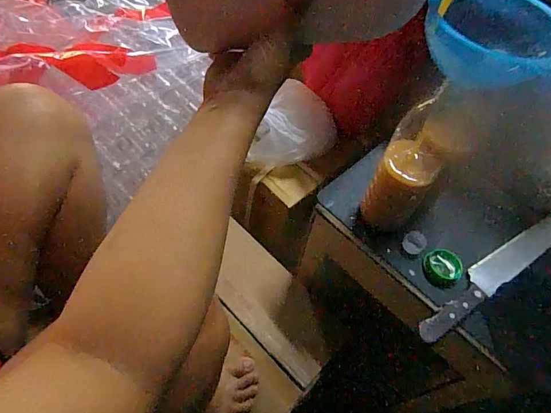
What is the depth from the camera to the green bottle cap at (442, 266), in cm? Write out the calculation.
Edges: (422, 266), (463, 266)
Physical size parallel to the image plane ≈ 5.7 cm
Size in the image = 463 - 422 = 41 px
Focal length ≈ 380 px
Distance from the camera = focal length * physical size / size in the image = 380 * 5.7 / 41 = 52.8 cm
